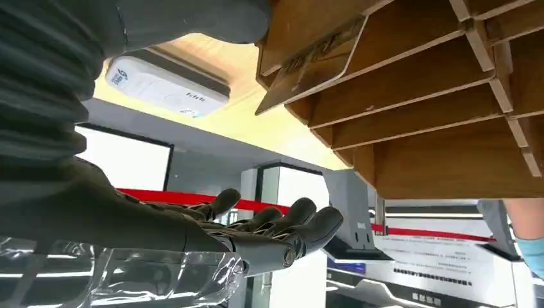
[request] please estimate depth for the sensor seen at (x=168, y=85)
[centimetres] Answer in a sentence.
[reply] Along the camera's viewing axis, the sensor seen at (x=168, y=85) is 31 centimetres out.
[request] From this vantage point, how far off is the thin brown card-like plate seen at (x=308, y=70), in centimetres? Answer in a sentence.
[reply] In this image, the depth of the thin brown card-like plate seen at (x=308, y=70) is roughly 12 centimetres.
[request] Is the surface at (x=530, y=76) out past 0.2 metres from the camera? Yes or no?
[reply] no
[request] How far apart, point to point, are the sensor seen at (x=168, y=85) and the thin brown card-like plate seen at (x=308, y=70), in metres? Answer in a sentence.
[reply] The thin brown card-like plate seen at (x=308, y=70) lies at a distance from the sensor seen at (x=168, y=85) of about 0.23 metres.
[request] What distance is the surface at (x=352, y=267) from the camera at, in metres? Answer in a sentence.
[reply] Looking through the camera, the surface at (x=352, y=267) is about 7.40 metres away.
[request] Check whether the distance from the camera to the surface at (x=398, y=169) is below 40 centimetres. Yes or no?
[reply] yes
